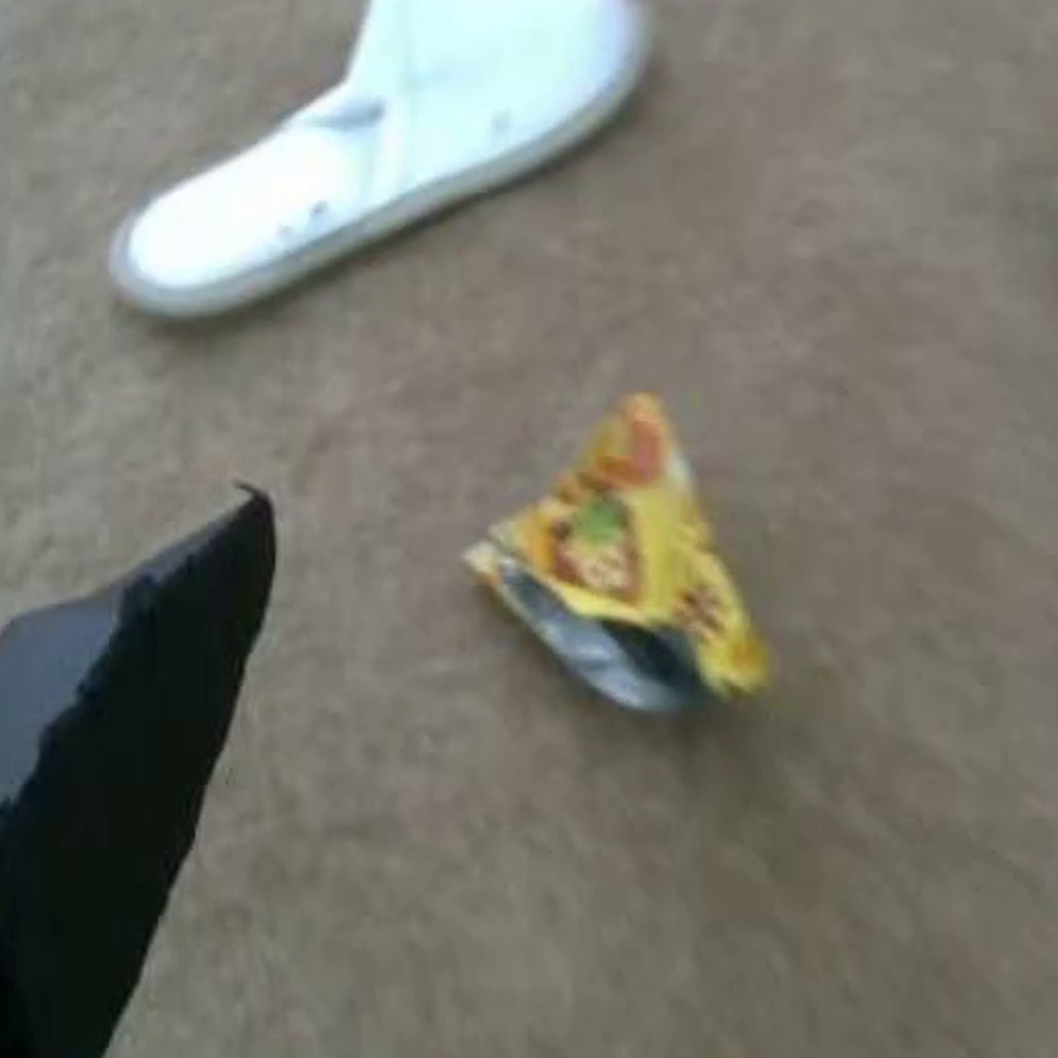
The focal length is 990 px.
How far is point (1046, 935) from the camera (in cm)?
25.5
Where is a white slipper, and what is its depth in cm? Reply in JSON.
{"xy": [475, 83], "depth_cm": 44.1}
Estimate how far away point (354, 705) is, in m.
0.308
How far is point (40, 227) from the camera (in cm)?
45.2
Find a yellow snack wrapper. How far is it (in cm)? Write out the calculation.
Position in the image: (605, 565)
Edge pixels: (560, 479), (758, 685)
Span in the image = sqrt((758 - 560)**2 + (685 - 479)**2) = 286 px
Actual span ~ 8.2 cm
Depth = focal length * actual span / span in the image = 990 * 8.2 / 286 = 28.4 cm
